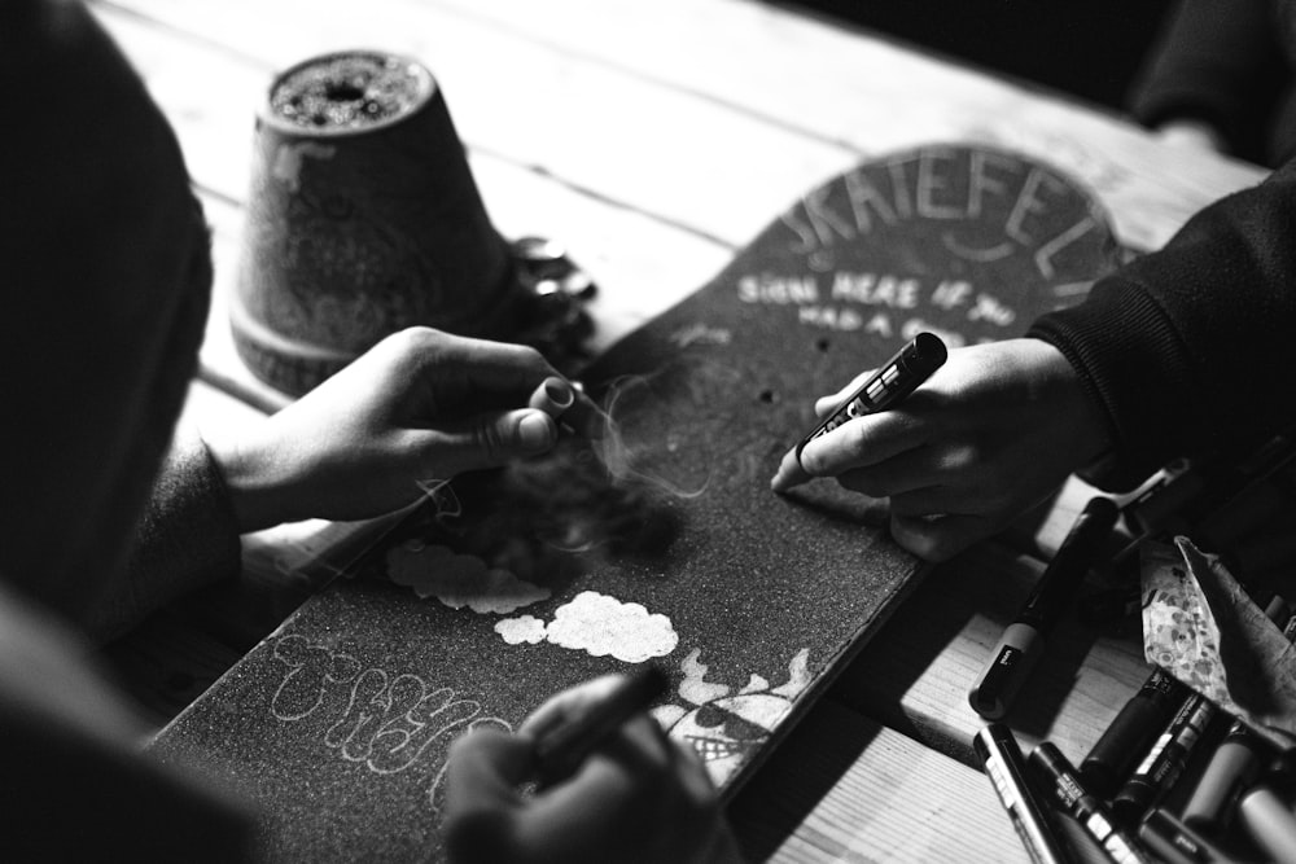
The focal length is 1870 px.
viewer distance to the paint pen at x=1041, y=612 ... 93.6 cm
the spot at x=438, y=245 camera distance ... 105.3 cm
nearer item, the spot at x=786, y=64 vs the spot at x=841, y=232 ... the spot at x=841, y=232
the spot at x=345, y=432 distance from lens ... 97.5 cm
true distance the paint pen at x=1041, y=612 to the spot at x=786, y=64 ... 58.0 cm
